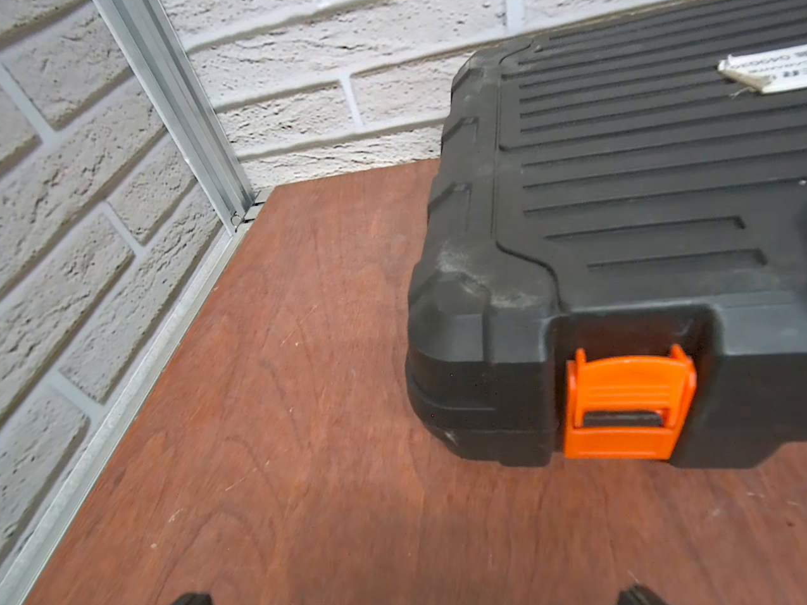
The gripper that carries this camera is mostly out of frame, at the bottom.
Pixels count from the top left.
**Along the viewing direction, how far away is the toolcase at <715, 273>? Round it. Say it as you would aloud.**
thirteen centimetres

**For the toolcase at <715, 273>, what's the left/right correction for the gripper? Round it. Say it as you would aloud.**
right: nine centimetres

